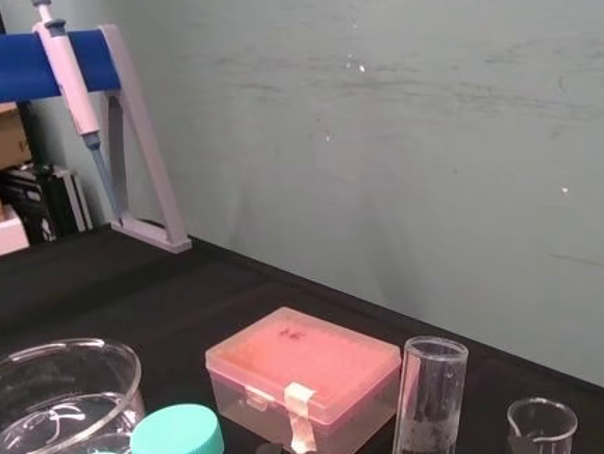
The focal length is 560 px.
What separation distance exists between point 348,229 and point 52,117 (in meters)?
1.219

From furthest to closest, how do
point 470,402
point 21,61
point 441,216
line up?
point 441,216 > point 21,61 > point 470,402

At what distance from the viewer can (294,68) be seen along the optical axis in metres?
0.941

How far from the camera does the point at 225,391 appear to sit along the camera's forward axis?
399 millimetres

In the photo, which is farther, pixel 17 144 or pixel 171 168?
pixel 17 144

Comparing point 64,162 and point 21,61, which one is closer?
point 21,61

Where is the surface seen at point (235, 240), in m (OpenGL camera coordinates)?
(-0.143, -0.031, -1.250)

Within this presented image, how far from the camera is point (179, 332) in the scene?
54.4 cm

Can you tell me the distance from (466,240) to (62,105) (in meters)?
1.359

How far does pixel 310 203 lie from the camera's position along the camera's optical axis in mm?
1024

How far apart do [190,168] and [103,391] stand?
1.026 meters

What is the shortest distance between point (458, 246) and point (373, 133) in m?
0.216

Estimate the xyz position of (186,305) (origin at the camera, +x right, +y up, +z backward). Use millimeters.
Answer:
(-120, -83, -597)

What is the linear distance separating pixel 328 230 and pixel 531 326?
1.316 ft

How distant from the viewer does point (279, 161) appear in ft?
3.437

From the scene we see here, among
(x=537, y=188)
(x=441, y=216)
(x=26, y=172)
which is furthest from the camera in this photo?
(x=26, y=172)

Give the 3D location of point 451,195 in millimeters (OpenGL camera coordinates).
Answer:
(214, 45, -782)

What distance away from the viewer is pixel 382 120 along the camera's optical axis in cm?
83.7

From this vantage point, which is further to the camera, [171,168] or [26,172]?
[26,172]

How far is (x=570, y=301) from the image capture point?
2.262 feet

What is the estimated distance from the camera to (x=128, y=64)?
0.713m

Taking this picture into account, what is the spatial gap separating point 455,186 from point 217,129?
565mm

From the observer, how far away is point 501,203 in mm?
725
